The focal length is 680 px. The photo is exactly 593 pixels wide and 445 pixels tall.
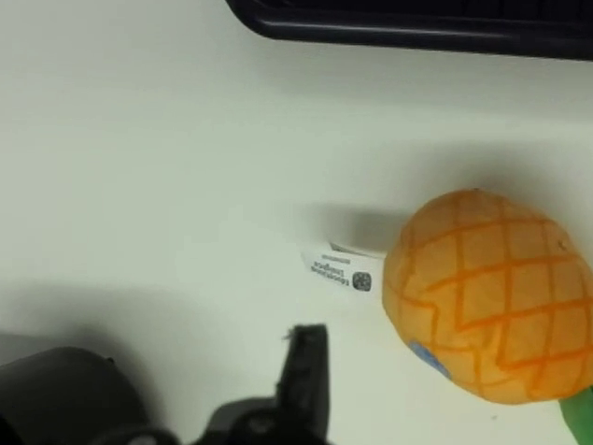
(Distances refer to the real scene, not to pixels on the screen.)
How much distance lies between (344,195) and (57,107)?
0.604 ft

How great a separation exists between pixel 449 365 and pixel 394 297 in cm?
3.6

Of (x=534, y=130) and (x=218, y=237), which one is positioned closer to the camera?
(x=534, y=130)

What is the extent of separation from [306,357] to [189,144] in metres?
0.270

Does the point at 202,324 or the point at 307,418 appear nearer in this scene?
the point at 307,418

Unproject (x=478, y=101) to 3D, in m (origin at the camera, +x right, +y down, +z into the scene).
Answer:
(0.088, -0.058, 0.326)

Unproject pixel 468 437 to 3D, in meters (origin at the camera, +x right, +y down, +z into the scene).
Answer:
(0.092, 0.114, 0.352)

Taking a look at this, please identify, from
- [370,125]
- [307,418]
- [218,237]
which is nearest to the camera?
[307,418]

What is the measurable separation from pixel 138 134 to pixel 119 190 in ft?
0.119

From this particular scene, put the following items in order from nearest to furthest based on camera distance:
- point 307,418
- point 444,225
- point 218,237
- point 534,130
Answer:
point 307,418, point 444,225, point 534,130, point 218,237

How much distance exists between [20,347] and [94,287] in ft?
0.253

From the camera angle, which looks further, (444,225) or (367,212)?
(367,212)

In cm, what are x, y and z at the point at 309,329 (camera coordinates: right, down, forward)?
(0.3, 2.4, 15.6)

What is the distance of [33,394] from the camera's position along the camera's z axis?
37.3cm

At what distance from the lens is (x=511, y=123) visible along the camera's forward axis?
321 millimetres

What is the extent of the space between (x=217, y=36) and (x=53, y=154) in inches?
5.11

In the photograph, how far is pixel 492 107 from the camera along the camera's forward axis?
32.3 centimetres

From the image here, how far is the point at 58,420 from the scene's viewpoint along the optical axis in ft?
1.212

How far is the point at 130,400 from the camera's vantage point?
419 millimetres

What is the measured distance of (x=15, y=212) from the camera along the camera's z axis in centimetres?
45.0

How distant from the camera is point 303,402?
12.5 centimetres

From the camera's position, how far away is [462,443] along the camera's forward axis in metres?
0.353

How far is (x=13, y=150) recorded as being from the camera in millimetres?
443
